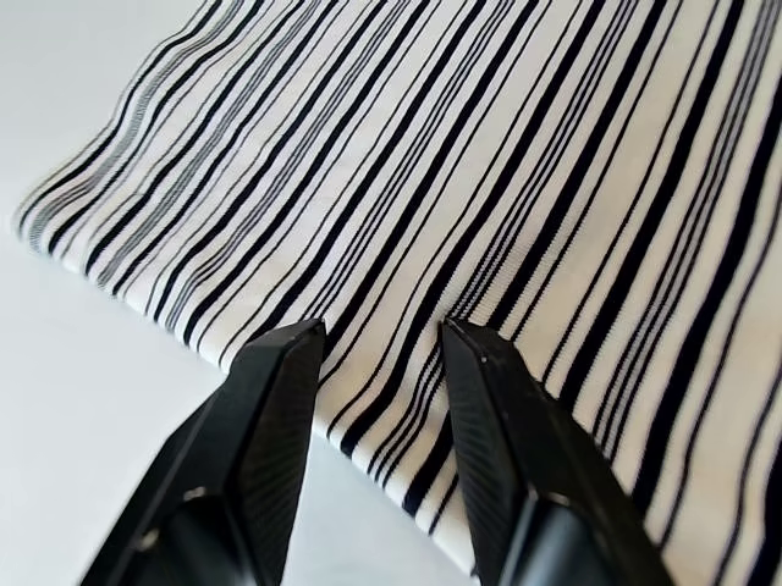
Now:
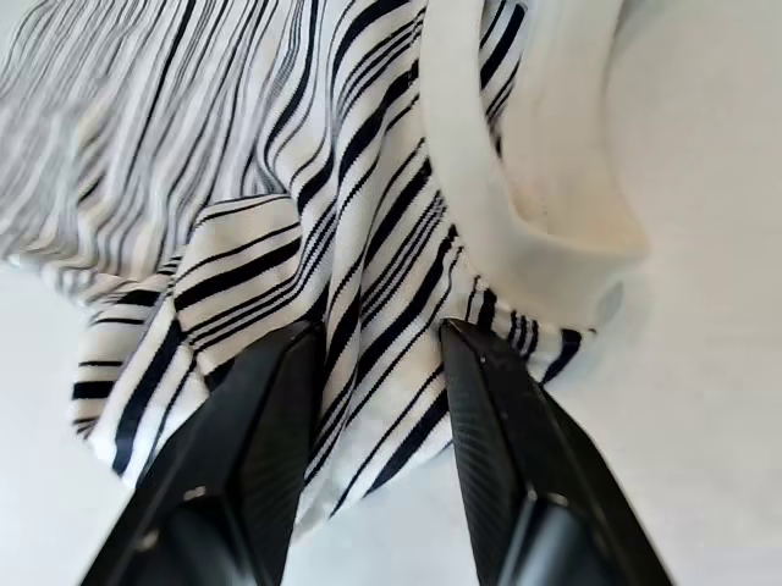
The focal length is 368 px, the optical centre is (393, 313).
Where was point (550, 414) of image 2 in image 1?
on the gripper
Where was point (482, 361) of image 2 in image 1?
on the gripper
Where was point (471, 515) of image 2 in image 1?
on the gripper
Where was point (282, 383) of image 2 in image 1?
on the gripper
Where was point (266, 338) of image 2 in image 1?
on the gripper
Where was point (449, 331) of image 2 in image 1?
on the gripper
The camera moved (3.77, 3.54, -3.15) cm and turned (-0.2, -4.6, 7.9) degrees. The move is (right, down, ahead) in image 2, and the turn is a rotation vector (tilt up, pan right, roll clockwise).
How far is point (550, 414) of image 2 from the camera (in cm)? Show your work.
Same point in image 1: it moves with the camera, so can't triangulate
Estimated depth ≈ 6.1 cm
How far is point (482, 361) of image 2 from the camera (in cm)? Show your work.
Same point in image 1: it moves with the camera, so can't triangulate
Estimated depth ≈ 7.3 cm
